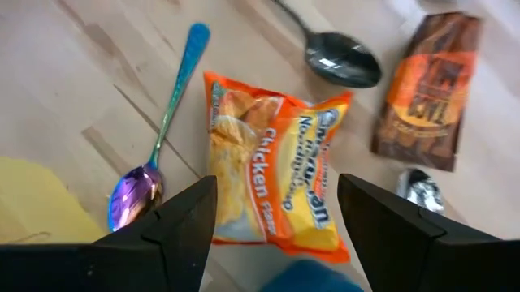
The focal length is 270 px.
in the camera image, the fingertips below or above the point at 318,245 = above
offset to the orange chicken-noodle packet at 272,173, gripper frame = left: 0.2 centimeters, down: 2.0 centimeters, forward: 5.5 centimeters
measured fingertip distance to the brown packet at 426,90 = 18.2 centimeters
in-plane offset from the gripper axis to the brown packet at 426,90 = right: 12.9 centimeters, up: 2.1 centimeters
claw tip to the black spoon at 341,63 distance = 14.7 centimeters
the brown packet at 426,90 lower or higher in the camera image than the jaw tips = higher
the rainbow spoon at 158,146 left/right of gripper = left
